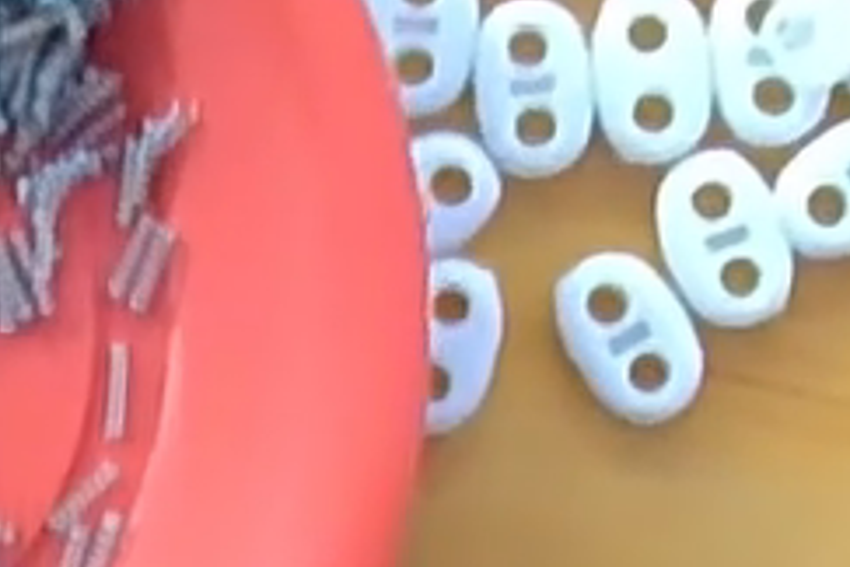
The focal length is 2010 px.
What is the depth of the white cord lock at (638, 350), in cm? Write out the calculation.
Edge pixels: (579, 261), (679, 417)
Actual size ≈ 2.4 cm
Size in the image = √((679 - 579)² + (417 - 261)²) = 185 px
Distance from the camera = focal length × actual size / size in the image = 2010 × 2.4 / 185 = 26.1 cm
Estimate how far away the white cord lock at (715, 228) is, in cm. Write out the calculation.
Edge pixels: (724, 148), (724, 330)
Actual size ≈ 2.3 cm
Size in the image = 330 - 148 = 182 px
Distance from the camera = focal length × actual size / size in the image = 2010 × 2.3 / 182 = 25.4 cm
